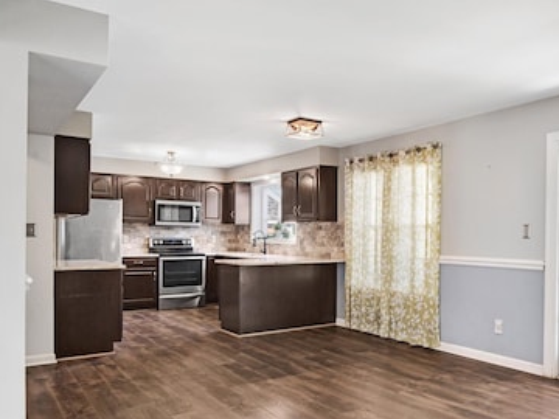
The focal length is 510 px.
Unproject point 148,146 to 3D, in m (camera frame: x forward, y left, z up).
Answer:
(7.36, 1.72, 0.84)

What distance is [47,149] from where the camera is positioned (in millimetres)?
5061

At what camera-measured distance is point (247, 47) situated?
3358mm

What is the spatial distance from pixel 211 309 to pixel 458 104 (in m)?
5.38

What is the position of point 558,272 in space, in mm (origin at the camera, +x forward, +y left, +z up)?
(3900, -2307, -519)

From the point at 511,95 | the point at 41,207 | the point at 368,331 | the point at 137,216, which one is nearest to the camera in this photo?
the point at 511,95

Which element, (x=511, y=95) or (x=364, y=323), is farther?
(x=364, y=323)

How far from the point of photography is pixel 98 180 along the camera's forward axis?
8462mm

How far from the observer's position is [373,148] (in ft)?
20.5

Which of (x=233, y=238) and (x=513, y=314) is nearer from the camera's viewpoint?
(x=513, y=314)

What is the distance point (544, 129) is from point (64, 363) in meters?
4.77

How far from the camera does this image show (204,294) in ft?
28.5

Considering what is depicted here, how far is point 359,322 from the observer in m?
6.23

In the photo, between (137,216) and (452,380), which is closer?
(452,380)

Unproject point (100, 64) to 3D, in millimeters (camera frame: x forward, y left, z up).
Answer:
(2991, 936, 775)

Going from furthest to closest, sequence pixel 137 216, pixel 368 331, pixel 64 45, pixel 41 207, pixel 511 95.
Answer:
pixel 137 216 > pixel 368 331 > pixel 41 207 > pixel 511 95 > pixel 64 45

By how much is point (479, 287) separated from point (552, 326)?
857 mm

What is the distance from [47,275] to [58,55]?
2.68 meters

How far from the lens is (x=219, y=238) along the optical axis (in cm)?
972

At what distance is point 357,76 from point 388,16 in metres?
1.09

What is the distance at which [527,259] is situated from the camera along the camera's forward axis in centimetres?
418

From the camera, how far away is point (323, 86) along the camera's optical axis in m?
4.12

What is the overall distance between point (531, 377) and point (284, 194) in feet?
14.3
